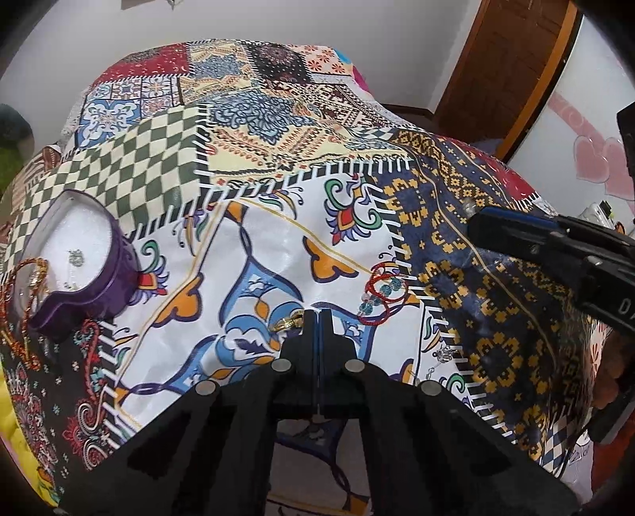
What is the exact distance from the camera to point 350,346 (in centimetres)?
9.4

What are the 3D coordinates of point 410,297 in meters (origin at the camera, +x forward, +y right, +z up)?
(0.150, 0.060, -0.028)

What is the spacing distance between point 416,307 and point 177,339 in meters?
0.141

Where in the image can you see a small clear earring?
[443,355]

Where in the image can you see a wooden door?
[512,68]

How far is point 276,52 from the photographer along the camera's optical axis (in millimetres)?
446

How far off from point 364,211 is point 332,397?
4.93 inches

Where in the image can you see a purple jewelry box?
[85, 274]

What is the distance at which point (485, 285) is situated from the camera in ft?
0.506

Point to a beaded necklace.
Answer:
(24, 294)

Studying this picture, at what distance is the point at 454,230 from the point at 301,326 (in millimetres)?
146

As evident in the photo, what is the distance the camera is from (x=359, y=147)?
192mm

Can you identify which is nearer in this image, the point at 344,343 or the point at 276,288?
the point at 344,343

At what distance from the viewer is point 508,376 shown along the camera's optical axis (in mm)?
111

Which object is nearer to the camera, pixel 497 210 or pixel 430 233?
pixel 497 210

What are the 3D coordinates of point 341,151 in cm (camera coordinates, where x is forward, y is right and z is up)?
(18.0, 1.8, 8.3)

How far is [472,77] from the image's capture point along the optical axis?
1.205m

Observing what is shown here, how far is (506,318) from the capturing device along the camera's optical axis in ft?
0.435

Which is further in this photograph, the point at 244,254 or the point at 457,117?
the point at 457,117

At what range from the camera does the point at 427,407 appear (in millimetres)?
54
